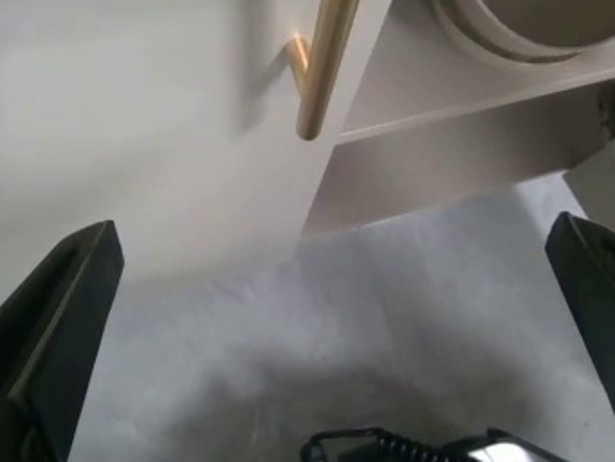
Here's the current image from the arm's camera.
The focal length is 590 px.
Along the viewing direction, how far away is the point at (x=235, y=286) (centimeters)? No need to be exact. Return JSON.

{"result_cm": 80}

distance from camera to the point at (x=495, y=49) (centimeters)? No need to be exact. Return JSON.

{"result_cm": 43}

What's the distance to the point at (x=112, y=367) from the camera position (centimeters)? No need to be exact. Return JSON.

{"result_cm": 76}

Depth of the point at (x=543, y=20) from the viewer (centimeters)? No need to be exact. Return JSON.

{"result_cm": 45}

Range to the point at (x=325, y=246) (centimeters)? No need to be exact. Return JSON.

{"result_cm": 83}

Taking 60 centimeters as the threshold, is the point at (x=284, y=136) beyond it from the camera? Return JSON.

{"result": false}

From the camera, how far is the point at (x=49, y=42) (centimeters)? No need to be exact. Return JSON.

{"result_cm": 18}

